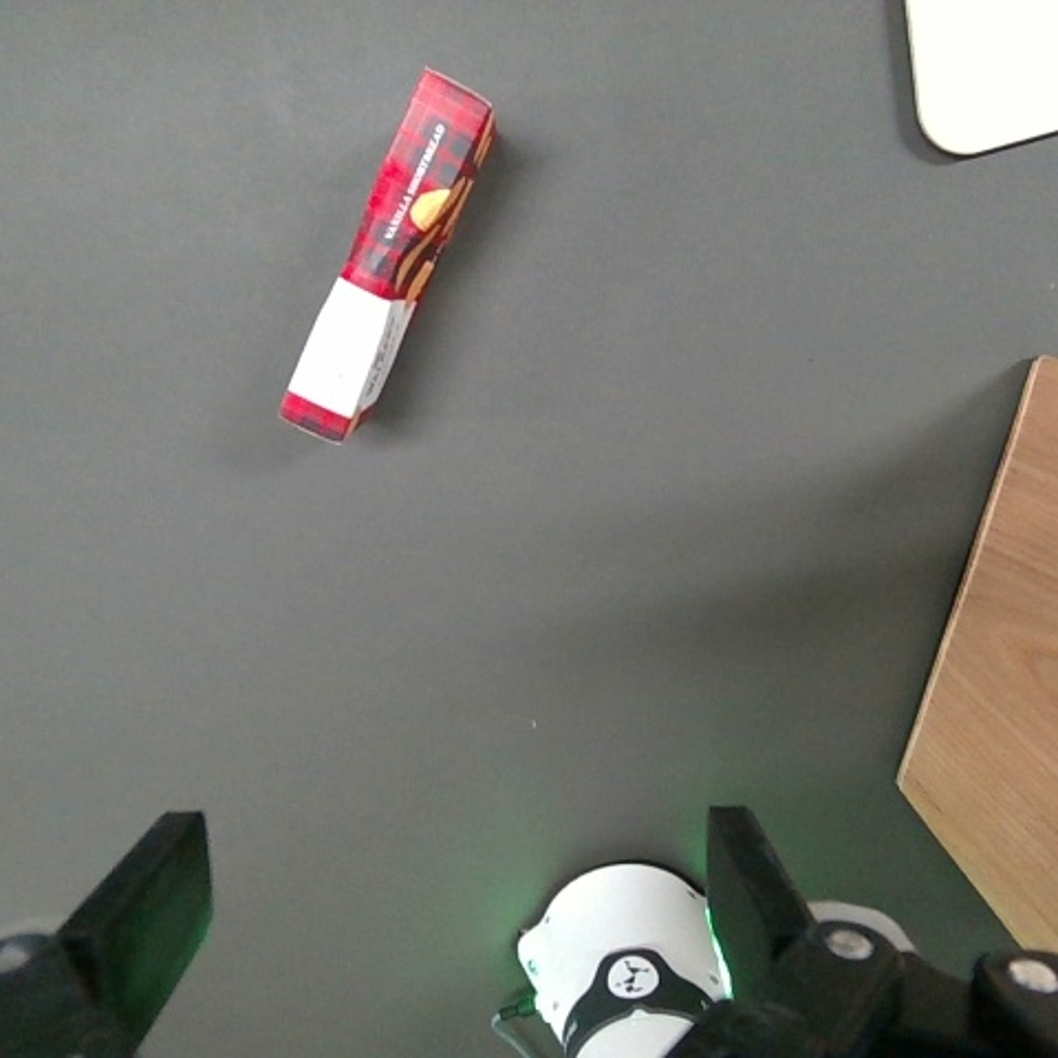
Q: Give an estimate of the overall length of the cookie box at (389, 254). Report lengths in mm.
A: 212mm
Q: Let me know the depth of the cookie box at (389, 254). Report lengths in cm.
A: 48.2cm
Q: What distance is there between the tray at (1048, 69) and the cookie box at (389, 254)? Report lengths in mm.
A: 437mm
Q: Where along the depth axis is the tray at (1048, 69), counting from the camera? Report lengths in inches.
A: 21.3in
